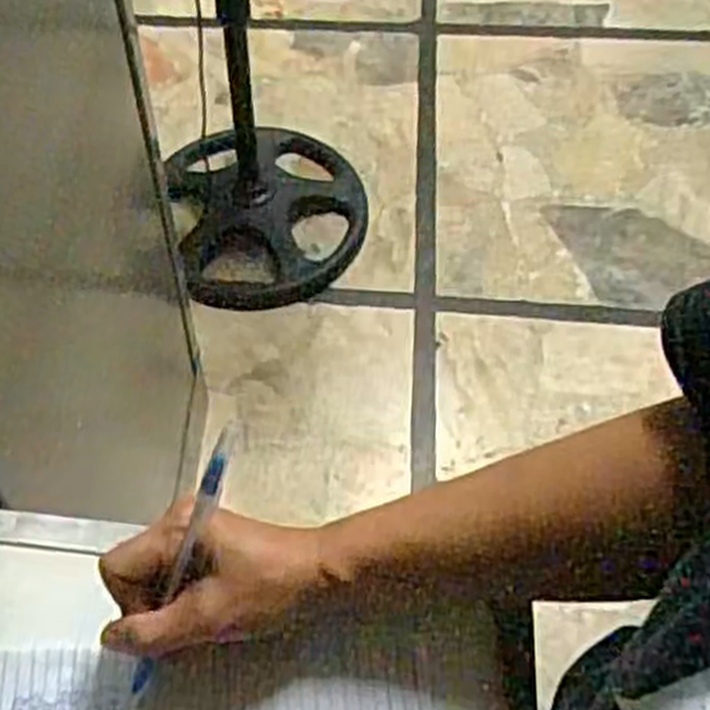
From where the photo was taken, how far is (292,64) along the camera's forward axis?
228.0 centimetres

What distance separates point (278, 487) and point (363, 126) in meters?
0.92

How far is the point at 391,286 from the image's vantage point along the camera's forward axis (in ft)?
5.90

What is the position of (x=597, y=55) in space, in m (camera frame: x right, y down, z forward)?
(0.559, -0.702, 2.203)

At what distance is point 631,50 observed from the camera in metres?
2.21

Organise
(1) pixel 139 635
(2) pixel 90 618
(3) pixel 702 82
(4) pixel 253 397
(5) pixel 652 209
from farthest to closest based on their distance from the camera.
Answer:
(3) pixel 702 82, (5) pixel 652 209, (4) pixel 253 397, (2) pixel 90 618, (1) pixel 139 635

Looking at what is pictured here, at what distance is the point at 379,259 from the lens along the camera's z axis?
1833 mm

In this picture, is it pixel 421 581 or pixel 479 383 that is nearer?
pixel 421 581

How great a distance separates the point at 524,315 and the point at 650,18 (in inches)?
39.53

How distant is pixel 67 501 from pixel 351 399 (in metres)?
0.50

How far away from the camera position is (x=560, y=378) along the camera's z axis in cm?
168.2

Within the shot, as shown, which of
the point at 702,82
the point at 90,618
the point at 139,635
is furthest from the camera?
the point at 702,82

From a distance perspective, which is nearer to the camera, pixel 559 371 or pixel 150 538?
pixel 150 538

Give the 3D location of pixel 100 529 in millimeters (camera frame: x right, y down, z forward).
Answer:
(-152, 102, 560)

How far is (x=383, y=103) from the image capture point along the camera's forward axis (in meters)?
2.12

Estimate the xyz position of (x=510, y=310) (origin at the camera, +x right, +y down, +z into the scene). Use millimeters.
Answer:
(276, -88, 1763)

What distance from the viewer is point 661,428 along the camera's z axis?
1.535ft

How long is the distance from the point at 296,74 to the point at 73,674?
1.95 meters

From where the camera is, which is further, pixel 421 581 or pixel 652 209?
pixel 652 209

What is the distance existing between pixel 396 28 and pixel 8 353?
1.34 metres

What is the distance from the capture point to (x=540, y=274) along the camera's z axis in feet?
5.99

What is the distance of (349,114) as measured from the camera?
7.006ft

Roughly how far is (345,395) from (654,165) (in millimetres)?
857
